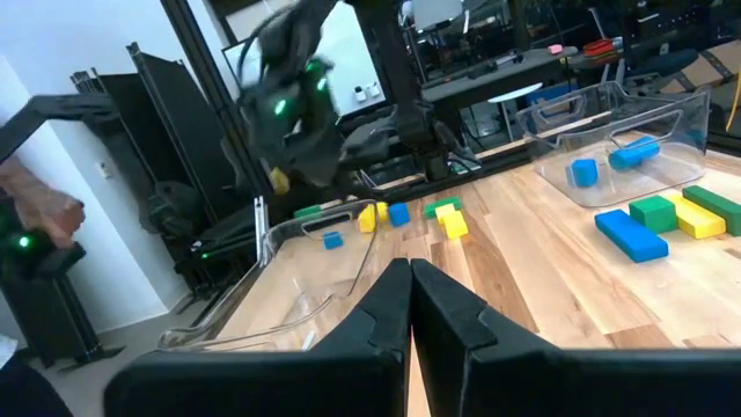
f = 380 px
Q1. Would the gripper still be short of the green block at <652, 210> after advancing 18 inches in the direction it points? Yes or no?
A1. No.

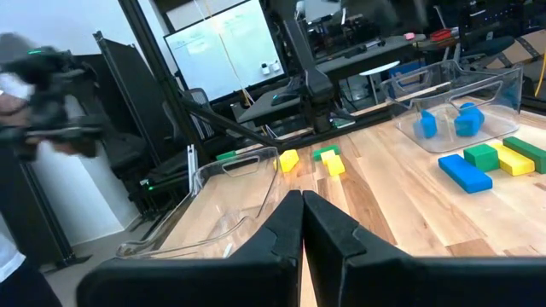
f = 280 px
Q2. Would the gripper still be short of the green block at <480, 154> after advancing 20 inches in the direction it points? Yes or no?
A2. No.

